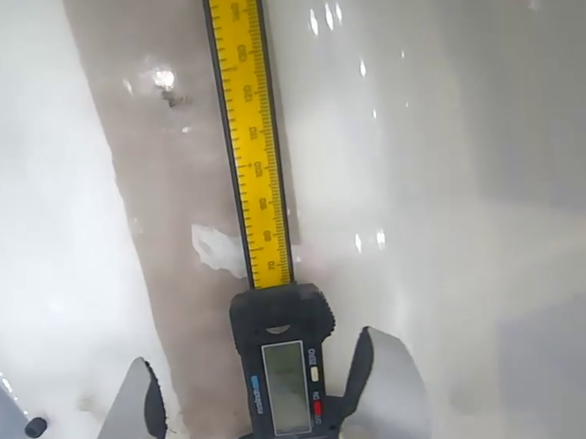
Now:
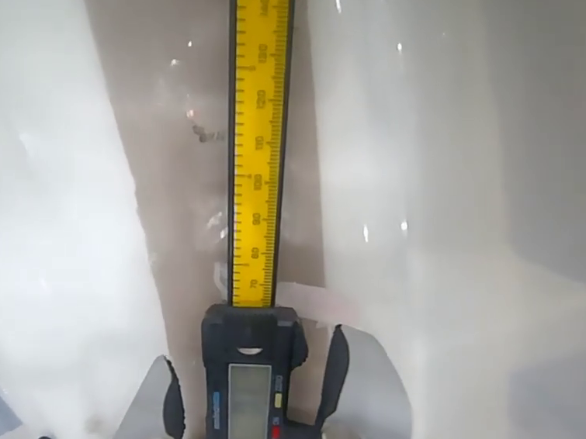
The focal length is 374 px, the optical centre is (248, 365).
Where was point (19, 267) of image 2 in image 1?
[26, 275]
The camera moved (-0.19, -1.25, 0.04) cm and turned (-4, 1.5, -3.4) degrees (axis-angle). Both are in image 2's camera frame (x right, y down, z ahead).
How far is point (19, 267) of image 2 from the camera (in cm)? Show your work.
Same point in image 1: (26, 275)
Lens distortion: small
Without the rotation = (26, 275) rotated by (4, -1.5, 3.4) degrees = (14, 231)
Parallax in y = 231 - 267 = -36 px
Pixels from centre = 231 - 365 = -134 px
Depth = (focal length × move down - pixels from centre × move ahead) / parallax = (374 × (-1.25) - (-134) × 0.04) / (-36) = (-467.5 - (-5.36)) / (-36) = -462.14 / (-36) = 12.8 cm
